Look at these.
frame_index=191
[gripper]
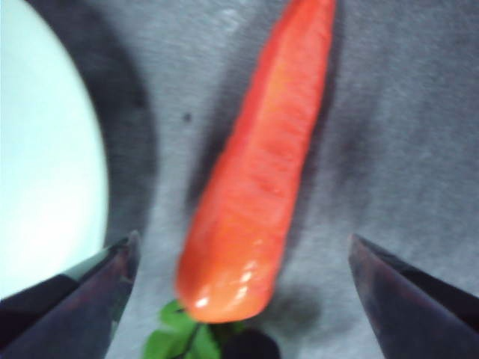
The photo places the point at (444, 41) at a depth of 136 mm.
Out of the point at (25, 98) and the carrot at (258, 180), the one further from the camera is the point at (25, 98).
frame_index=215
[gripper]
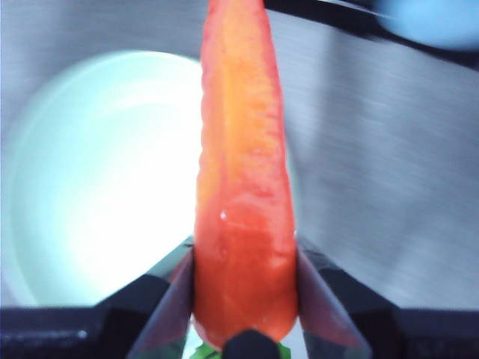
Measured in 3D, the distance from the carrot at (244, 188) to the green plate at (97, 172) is 177 mm.
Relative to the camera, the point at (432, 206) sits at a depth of 208 mm.
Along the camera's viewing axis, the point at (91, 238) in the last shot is 240 mm out.
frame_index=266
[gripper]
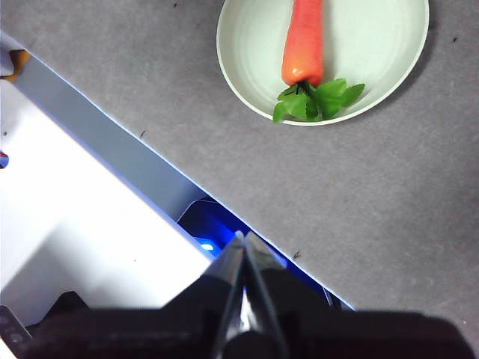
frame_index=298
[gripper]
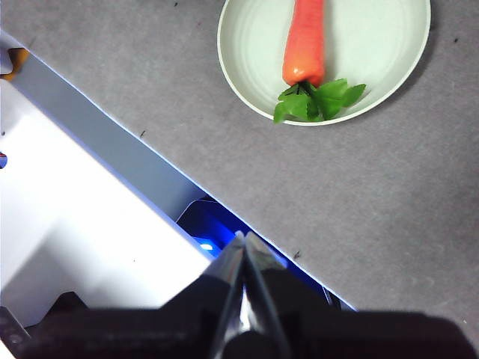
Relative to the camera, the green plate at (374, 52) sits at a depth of 327 mm.
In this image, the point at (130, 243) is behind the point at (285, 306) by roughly 286 mm.
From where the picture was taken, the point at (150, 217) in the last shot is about 365 mm away.
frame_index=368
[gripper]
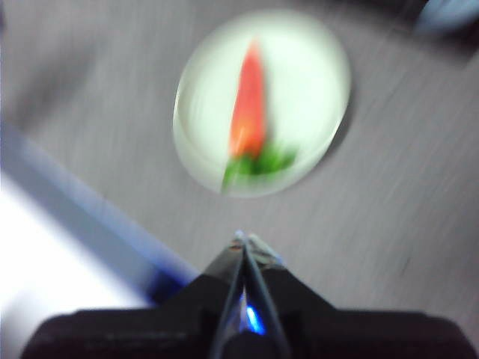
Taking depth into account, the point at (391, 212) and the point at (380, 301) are 89 mm apart.
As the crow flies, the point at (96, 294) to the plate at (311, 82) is 355 mm.
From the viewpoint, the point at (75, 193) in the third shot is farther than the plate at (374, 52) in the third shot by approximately 69 mm.
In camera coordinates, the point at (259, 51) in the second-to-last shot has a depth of 360 mm.
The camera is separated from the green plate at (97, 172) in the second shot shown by 246 mm.
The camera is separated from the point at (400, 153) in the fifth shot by 369 mm.
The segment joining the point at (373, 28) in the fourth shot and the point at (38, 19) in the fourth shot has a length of 425 mm.
